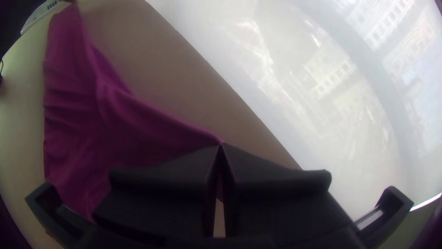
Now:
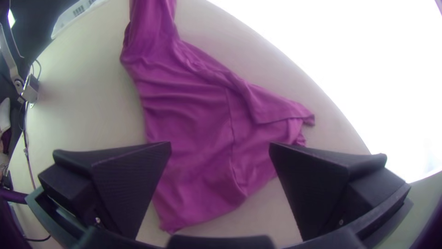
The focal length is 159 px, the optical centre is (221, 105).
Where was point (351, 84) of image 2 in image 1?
[313, 109]
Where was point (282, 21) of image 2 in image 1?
[228, 27]
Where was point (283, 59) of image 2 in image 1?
[205, 73]
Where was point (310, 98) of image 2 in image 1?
[230, 130]
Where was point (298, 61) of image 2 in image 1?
[228, 76]
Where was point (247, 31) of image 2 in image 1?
[172, 38]
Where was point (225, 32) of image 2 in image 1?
[145, 38]
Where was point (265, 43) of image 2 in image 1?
[188, 52]
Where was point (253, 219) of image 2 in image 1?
out of view
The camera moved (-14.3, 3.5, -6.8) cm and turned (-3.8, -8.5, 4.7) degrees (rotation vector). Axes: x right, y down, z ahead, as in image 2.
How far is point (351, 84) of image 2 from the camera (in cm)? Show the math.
In image 1: (313, 109)
Lens distortion: too large to triangulate
Estimated depth: about 39.6 cm
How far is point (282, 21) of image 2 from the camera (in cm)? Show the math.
In image 1: (228, 27)
Lens distortion: too large to triangulate
Estimated depth: about 43.8 cm
